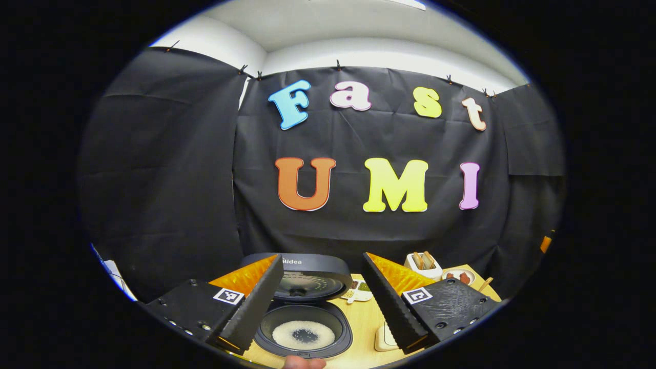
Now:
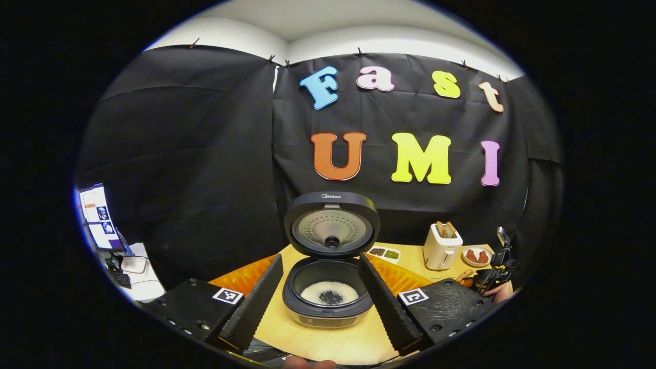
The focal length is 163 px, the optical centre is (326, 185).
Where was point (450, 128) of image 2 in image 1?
[428, 151]
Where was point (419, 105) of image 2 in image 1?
[396, 126]
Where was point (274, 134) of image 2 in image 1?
[237, 155]
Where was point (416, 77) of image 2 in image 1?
[396, 94]
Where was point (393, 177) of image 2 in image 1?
[365, 207]
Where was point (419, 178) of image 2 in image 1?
[393, 207]
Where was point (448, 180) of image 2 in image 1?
[424, 208]
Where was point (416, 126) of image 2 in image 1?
[391, 150]
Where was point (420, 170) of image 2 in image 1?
[394, 199]
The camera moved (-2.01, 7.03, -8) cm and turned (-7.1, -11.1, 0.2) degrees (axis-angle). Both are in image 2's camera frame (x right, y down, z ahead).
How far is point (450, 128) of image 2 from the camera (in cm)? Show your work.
Same point in image 1: (428, 151)
Lens distortion: too large to triangulate
Depth by eye ≈ 64.6 cm
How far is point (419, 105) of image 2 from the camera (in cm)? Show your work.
Same point in image 1: (396, 126)
Lens distortion: too large to triangulate
Depth by eye ≈ 68.4 cm
